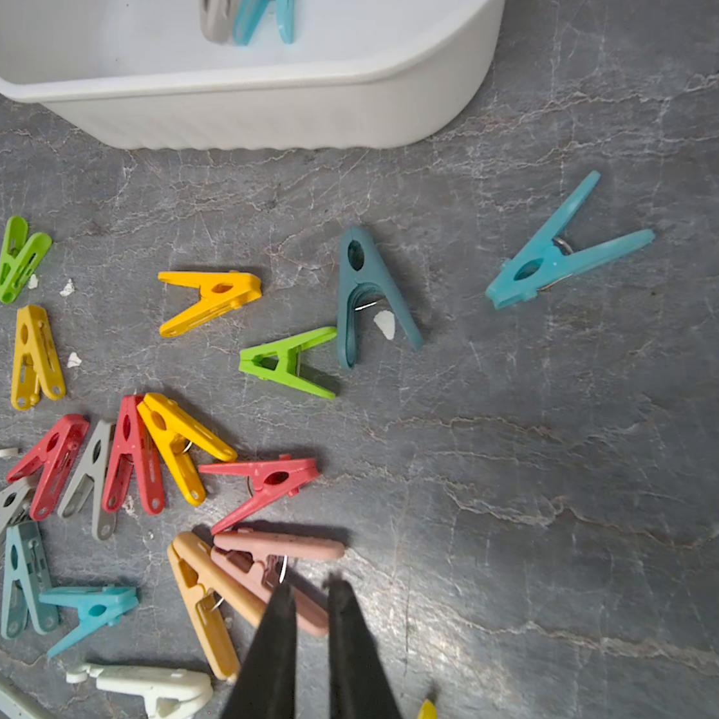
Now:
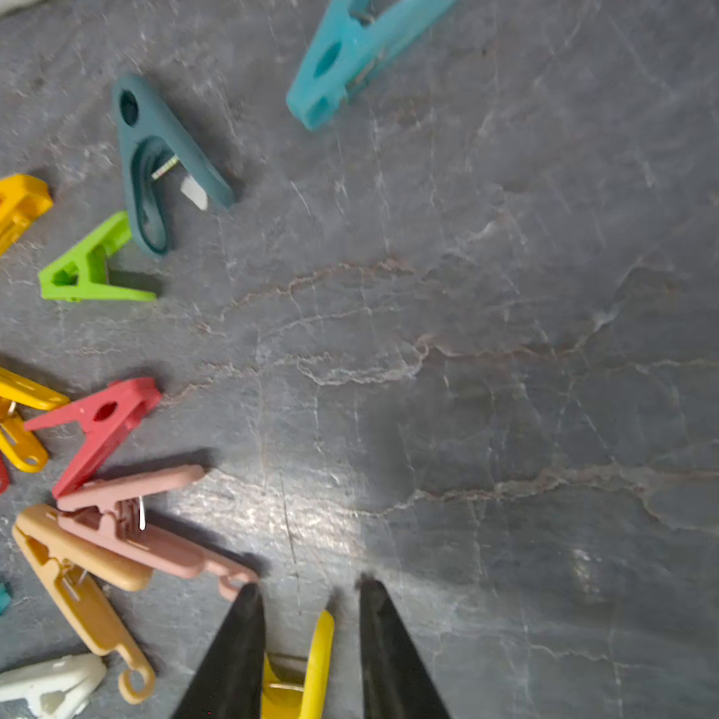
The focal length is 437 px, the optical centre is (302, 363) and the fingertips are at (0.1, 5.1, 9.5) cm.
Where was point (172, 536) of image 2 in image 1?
[301, 595]
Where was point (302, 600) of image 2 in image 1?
[406, 685]
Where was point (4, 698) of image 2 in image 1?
[122, 690]
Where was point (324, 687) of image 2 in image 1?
out of view
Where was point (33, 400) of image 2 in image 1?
[212, 448]
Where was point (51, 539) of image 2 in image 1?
[201, 567]
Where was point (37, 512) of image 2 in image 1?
[190, 540]
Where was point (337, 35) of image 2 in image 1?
[540, 254]
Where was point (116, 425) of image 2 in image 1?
[282, 492]
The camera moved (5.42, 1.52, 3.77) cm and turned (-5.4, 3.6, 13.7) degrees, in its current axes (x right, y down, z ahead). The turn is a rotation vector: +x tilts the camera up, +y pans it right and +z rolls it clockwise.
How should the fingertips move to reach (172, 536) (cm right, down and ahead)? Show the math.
Same point in image 1: (301, 595)
Lens distortion: small
Corrected for the turn = (301, 595) rotated by (5.4, -3.6, -13.7) degrees = (322, 542)
Shift in x = 322 - 172 = 150 px
Pixels from centre = 322 - 302 = 20 px
Depth = (focal length · move right - pixels from centre · move ahead) / shift = (437 · 5.42 - 20 · 3.77) / 150 = (2368.54 - 75.4) / 150 = 2293.14 / 150 = 15.3 cm
Right of the camera ≈ -4.6 cm
Down from the camera ≈ 5.7 cm
Offset = (right, down, depth) - fingertips = (-4.6, 5.7, 15.3) - (0.1, 5.1, 9.5) = (-4.7, 0.6, 5.8) cm
Between the fingers? no
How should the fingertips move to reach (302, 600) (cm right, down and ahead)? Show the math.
Same point in image 1: (406, 685)
Lens distortion: small
Corrected for the turn = (406, 685) rotated by (5.4, -3.6, -13.7) degrees = (435, 594)
Shift in x = 435 - 302 = 133 px
Pixels from centre = 435 - 302 = 133 px
Depth = (focal length · move right - pixels from centre · move ahead) / shift = (437 · 5.42 - 133 · 3.77) / 133 = (2368.54 - 501.41) / 133 = 1867.13 / 133 = 14.0 cm
Right of the camera ≈ 0.0 cm
Down from the camera ≈ 7.1 cm
Offset = (right, down, depth) - fingertips = (0.0, 7.1, 14.0) - (0.1, 5.1, 9.5) = (-0.1, 2.0, 4.5) cm
Between the fingers? no
